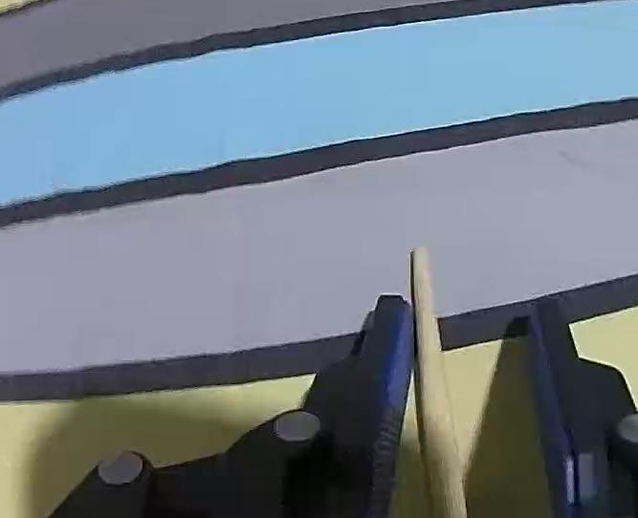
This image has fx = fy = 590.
Is the surface at 165,375 nearer to the point the photo was taken from than the surface at 110,61?
yes

How far does the surface at 341,66 lie from the point of view of this shot? In cm, please. Answer in a sentence.
The photo places the surface at 341,66 at a depth of 16.7 centimetres.

The surface at 313,196 is less than 9 centimetres from camera, true?
no

The surface at 568,114 is how far from the camera? In cm, please. Answer in a sentence.
The photo places the surface at 568,114 at a depth of 14.6 centimetres.

Looking at this photo, what's the depth of the surface at 395,160? In cm, please. Tell me briefly.
The surface at 395,160 sits 15.0 centimetres from the camera.

How far away does the surface at 249,190 sit from the point where this was shot? In cm, please. Answer in a sentence.
The camera sees the surface at 249,190 at a depth of 15.4 centimetres.

